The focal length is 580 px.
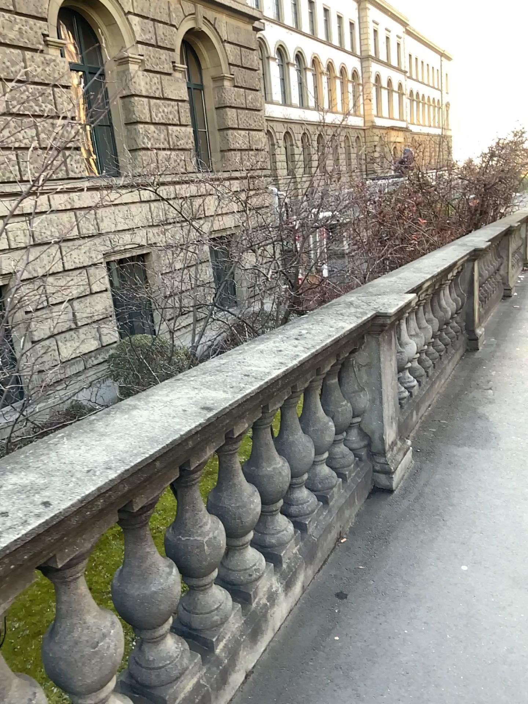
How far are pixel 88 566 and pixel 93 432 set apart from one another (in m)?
0.90

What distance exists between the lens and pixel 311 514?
2594 mm

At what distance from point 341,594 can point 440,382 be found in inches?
112

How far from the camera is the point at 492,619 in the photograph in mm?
2236

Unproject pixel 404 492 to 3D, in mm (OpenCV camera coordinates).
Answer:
(783, 819, 3219)

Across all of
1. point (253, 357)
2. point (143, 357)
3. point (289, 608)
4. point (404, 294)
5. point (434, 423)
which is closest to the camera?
point (253, 357)

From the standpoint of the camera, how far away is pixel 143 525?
5.35 ft

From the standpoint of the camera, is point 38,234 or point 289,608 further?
point 289,608

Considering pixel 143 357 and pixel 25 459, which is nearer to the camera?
pixel 25 459

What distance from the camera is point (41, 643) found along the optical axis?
1449mm

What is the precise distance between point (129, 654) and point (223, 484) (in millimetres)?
596

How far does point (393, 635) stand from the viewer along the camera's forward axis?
2180 mm

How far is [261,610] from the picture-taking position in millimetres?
2172

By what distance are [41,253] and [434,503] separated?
7.55 feet

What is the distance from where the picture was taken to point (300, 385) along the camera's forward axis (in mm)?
2484

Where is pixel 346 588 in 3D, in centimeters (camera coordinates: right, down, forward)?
(35, 103, 245)

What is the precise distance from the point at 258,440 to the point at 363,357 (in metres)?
1.18

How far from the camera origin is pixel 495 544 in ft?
8.85

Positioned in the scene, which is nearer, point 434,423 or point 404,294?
point 404,294

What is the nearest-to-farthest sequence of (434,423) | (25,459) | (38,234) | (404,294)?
(25,459)
(38,234)
(404,294)
(434,423)

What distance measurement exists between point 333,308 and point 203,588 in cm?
154

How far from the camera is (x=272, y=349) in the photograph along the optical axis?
226 cm

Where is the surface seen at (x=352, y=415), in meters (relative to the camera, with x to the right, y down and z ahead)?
(0.48, 0.38, 3.15)
